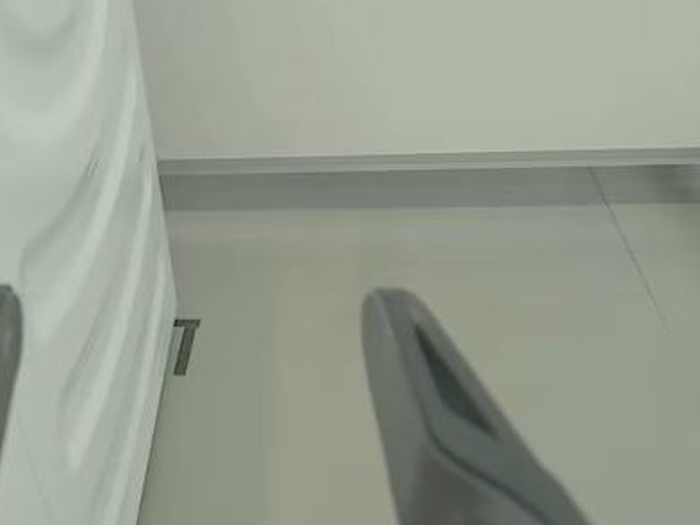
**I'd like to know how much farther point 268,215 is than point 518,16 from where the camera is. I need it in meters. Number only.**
0.160

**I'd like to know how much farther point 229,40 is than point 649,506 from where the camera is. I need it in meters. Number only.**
0.202

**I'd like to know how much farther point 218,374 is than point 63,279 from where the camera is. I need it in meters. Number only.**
0.352

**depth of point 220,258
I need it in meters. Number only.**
1.019

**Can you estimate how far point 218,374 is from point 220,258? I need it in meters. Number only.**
0.208

